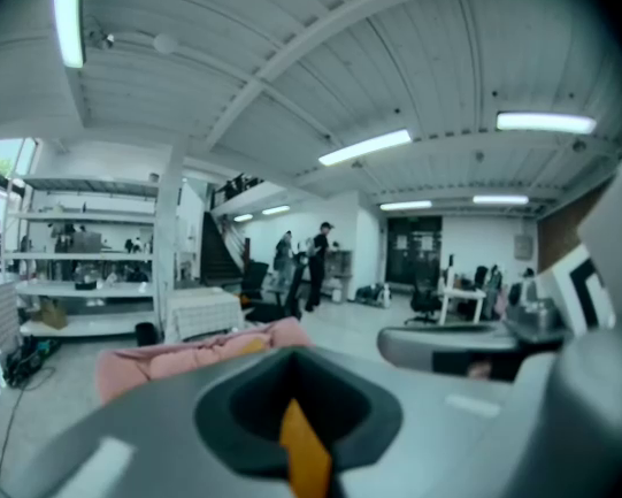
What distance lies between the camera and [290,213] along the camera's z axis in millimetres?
5231

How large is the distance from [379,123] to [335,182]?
198.2 centimetres

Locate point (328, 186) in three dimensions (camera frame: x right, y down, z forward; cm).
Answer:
(43.6, -152.5, 417.6)

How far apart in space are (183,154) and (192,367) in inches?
109.65

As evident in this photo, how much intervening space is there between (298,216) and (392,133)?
3660 mm

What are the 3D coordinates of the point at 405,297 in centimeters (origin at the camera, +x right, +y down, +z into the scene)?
(274.3, 134.9, 463.9)

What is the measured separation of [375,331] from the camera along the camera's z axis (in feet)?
7.965

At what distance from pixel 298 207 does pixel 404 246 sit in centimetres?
360.0

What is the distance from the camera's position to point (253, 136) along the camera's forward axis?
2299 mm

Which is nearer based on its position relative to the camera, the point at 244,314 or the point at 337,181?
the point at 244,314

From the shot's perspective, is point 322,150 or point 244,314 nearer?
point 244,314

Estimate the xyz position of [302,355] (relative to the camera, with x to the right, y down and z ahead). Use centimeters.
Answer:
(-0.4, 6.4, 9.2)

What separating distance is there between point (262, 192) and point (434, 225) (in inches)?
204.50

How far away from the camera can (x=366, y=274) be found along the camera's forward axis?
4534mm

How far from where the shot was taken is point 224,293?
5.321ft

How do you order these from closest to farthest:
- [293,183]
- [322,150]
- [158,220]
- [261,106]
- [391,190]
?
[158,220] < [261,106] < [322,150] < [293,183] < [391,190]

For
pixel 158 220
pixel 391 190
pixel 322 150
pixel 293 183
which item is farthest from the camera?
pixel 391 190

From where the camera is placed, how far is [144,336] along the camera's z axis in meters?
1.222

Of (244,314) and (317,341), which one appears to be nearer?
(244,314)

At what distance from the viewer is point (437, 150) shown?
2.151 metres

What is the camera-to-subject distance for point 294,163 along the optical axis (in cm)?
319.1

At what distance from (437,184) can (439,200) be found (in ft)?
2.277

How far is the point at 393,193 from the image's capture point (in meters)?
4.281
